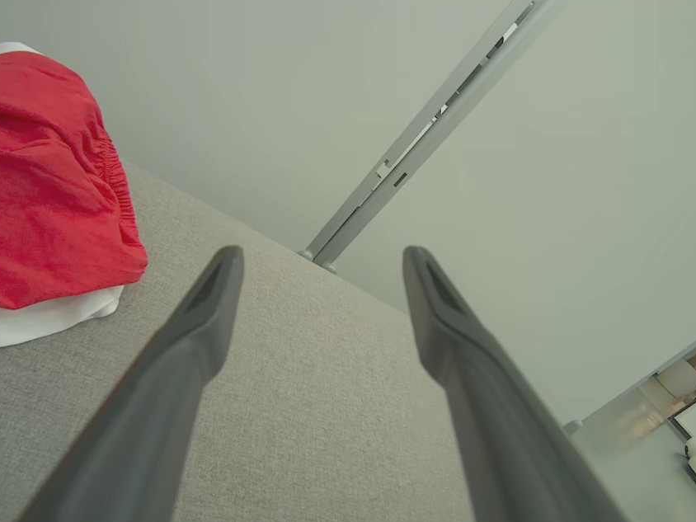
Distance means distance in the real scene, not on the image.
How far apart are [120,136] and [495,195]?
760 mm

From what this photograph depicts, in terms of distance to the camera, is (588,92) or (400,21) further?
(588,92)

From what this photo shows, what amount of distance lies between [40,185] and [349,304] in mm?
385

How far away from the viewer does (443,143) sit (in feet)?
2.643

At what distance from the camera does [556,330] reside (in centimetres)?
115.0

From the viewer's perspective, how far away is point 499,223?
92.9 centimetres

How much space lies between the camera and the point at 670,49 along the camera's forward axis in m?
0.771

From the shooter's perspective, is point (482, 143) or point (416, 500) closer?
point (416, 500)

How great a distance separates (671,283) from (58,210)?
53.14 inches

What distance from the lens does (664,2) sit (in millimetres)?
721

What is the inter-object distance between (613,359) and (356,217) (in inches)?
36.59

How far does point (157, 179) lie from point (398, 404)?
379 mm

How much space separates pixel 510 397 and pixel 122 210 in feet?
1.015

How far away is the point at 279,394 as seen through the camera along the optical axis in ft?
1.080

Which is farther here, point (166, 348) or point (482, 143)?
point (482, 143)

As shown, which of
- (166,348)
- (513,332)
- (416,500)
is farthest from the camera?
(513,332)

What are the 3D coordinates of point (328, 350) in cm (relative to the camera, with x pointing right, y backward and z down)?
(-2.0, -41.8, 9.1)

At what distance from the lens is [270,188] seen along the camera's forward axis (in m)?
0.798

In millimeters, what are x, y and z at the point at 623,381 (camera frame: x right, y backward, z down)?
(839, -1325, 366)

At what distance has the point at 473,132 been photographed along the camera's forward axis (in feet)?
2.631

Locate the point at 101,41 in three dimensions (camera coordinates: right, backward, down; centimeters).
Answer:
(-40.4, -59.8, -36.2)

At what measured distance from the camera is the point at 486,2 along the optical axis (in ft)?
2.228

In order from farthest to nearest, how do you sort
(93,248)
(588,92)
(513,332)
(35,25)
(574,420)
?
(574,420)
(513,332)
(588,92)
(35,25)
(93,248)
